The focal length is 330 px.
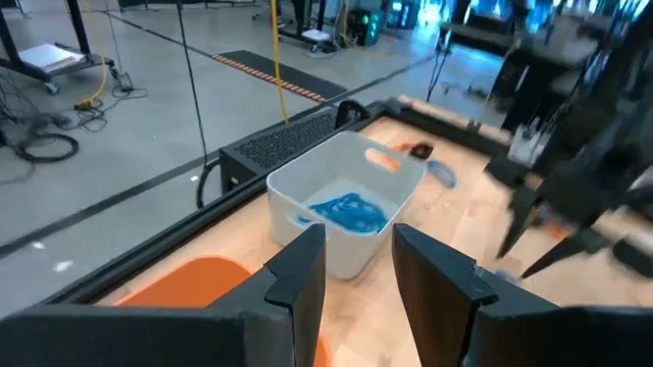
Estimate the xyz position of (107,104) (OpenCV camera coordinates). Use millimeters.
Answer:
(-1605, -597, 2373)

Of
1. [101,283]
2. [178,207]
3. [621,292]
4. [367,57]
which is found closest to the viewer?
[101,283]

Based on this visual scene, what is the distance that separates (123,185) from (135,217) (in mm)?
280

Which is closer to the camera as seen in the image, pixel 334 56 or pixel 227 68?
pixel 227 68

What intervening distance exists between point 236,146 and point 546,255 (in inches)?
37.34

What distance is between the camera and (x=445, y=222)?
1.607 feet

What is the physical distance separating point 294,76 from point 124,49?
171.9cm

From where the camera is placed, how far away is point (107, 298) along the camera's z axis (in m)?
0.32

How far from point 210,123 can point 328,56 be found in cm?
230.6

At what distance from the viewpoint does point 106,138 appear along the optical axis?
6.675ft

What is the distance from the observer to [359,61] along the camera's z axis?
415.7 centimetres

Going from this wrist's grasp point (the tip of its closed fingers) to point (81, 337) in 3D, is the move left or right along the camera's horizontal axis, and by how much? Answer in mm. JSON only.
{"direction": "left", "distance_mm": 37}

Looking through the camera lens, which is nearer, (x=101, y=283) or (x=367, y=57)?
(x=101, y=283)

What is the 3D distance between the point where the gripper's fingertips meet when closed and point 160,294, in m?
0.21

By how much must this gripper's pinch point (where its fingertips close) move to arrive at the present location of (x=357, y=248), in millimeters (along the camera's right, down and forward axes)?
(19, 44, 229)

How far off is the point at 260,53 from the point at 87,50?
167.4cm

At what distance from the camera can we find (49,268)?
127.1 cm

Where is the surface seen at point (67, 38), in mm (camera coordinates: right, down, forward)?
(-2399, -1366, 3003)

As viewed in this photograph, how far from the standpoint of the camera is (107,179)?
5.668 feet

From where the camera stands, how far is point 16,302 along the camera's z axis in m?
1.15

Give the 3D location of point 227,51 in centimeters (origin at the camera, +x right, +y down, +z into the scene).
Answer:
(-114.5, -151.9, 369.0)

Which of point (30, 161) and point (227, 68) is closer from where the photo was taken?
point (30, 161)

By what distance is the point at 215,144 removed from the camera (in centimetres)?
216.2

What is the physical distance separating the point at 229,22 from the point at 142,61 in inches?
80.70

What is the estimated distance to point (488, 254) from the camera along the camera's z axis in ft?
1.47

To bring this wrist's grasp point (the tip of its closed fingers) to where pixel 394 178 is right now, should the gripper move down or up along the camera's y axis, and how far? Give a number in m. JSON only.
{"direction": "up", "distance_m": 0.031}

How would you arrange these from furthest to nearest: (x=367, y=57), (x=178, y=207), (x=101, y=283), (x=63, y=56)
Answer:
(x=367, y=57) → (x=63, y=56) → (x=178, y=207) → (x=101, y=283)
